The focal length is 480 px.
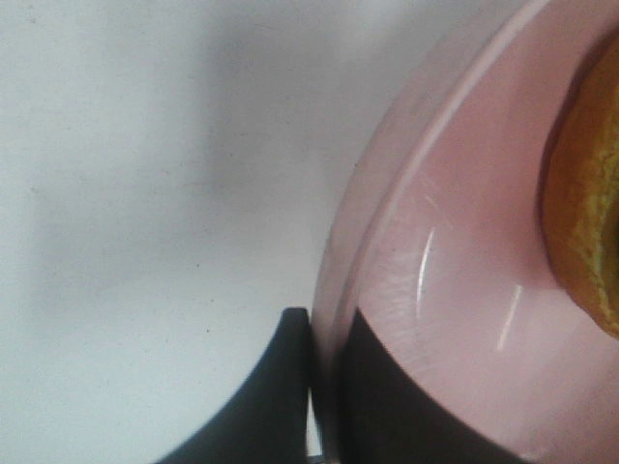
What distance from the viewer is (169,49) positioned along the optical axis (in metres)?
0.150

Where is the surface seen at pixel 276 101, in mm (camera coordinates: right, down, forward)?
(-12, -39, 169)

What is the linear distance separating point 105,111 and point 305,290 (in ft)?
0.325

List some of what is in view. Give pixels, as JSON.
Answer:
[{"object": "plate", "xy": [435, 291]}]

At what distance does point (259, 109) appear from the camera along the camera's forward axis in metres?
0.168

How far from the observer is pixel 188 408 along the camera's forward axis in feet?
0.624

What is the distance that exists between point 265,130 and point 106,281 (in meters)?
0.075

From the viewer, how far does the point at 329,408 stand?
0.096m

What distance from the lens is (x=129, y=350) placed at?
17.4cm

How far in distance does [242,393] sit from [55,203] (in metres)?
0.105

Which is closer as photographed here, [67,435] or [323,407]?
[323,407]

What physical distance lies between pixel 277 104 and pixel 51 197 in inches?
3.07

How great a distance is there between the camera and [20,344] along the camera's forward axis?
158mm

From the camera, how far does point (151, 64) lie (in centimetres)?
15.0

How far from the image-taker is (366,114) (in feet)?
0.608

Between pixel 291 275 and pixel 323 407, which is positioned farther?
pixel 291 275

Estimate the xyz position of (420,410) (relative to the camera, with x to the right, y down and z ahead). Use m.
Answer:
(0.017, 0.030, 0.075)

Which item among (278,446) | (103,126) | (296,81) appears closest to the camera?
(278,446)
